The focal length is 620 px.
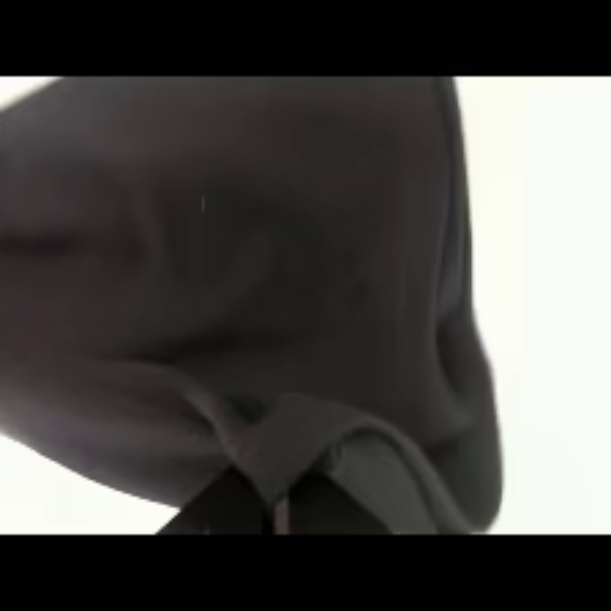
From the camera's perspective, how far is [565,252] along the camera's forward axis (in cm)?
19.7

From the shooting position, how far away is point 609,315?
0.648 ft

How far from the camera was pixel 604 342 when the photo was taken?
20.2 cm

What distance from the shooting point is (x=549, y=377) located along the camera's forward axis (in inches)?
8.53

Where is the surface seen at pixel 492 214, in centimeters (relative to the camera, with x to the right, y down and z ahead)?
(7.4, -4.1, 20.5)

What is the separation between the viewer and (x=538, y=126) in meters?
0.188

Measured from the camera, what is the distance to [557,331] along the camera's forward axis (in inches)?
8.20

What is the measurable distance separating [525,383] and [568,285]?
0.040 metres

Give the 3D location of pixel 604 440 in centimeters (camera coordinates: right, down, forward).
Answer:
(11.6, 3.5, 21.5)

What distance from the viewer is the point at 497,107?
0.192 metres

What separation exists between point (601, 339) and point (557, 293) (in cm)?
2.0

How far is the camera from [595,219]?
18.9cm

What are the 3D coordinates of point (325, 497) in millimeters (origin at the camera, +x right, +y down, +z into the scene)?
(14, 38, 149)

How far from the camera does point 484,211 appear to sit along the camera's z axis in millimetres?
206
